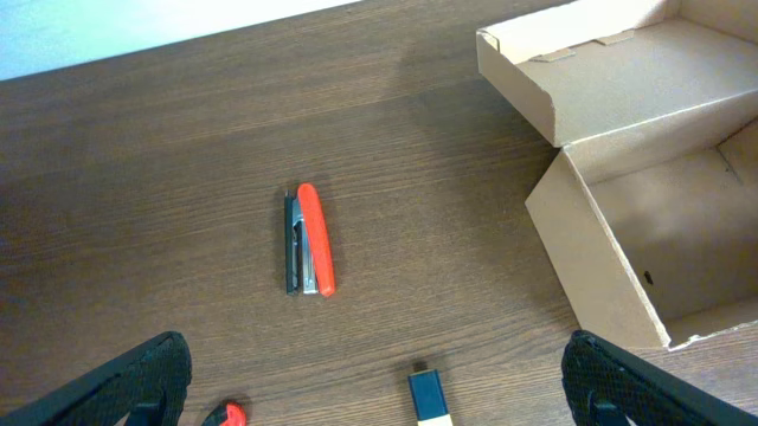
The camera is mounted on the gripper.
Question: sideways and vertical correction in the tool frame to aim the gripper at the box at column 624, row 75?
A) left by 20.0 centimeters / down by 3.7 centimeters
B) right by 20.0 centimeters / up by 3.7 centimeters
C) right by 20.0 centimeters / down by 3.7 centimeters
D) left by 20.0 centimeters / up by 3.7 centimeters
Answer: B

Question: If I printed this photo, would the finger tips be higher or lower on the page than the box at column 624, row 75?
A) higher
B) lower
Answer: B

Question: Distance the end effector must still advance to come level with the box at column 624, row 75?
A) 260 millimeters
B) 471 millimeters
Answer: A

